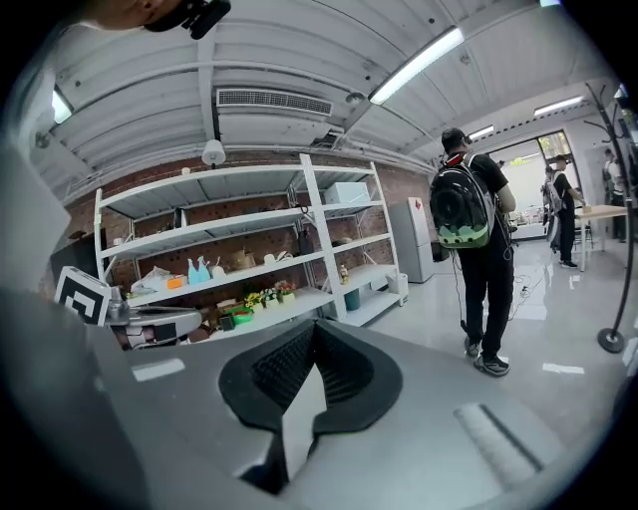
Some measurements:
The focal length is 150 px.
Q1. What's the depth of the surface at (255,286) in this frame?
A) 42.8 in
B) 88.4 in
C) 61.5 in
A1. C)

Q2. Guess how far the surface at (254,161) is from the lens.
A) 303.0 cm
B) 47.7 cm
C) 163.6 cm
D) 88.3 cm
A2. C)

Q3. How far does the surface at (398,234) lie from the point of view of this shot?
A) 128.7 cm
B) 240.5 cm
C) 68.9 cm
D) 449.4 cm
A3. B)

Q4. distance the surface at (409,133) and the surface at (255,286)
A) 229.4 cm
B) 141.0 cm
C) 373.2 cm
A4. C)

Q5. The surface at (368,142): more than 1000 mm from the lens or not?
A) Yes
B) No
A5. A)

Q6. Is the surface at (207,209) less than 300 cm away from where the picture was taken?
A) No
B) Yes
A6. B)

